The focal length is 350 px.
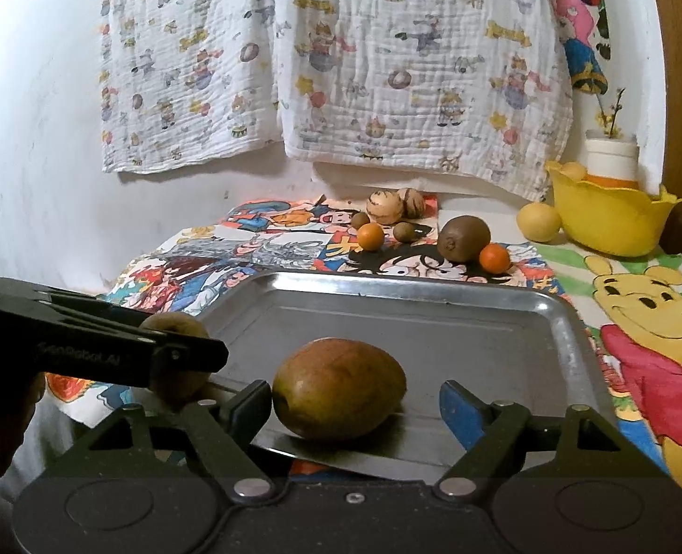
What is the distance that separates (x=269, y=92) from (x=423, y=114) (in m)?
0.268

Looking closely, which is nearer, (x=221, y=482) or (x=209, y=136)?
(x=221, y=482)

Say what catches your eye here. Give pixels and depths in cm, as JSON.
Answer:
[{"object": "yellow fruit", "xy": [538, 221], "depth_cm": 40.9}, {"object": "kiwi", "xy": [464, 239], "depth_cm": 35.0}, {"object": "metal tray", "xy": [445, 335], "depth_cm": 25.3}, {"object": "yellow bowl", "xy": [610, 223], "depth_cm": 33.4}]

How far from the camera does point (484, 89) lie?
44.5cm

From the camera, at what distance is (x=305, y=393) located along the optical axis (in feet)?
0.428

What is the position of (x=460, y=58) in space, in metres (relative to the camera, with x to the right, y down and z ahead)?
(0.178, -0.341, 0.440)

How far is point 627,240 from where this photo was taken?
329mm

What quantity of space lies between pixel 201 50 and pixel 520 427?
748mm

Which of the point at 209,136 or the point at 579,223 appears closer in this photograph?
the point at 579,223

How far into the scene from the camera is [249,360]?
0.247m

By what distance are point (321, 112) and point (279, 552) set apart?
55.4cm

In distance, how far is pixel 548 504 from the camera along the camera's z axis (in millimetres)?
42

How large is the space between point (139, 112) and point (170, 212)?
0.821ft

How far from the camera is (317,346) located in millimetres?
144

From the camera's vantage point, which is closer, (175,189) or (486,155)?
(486,155)

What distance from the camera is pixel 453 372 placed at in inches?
8.44

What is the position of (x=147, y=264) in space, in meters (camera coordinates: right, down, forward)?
(-0.250, -0.020, 0.405)

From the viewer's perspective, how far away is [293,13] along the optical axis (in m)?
0.432
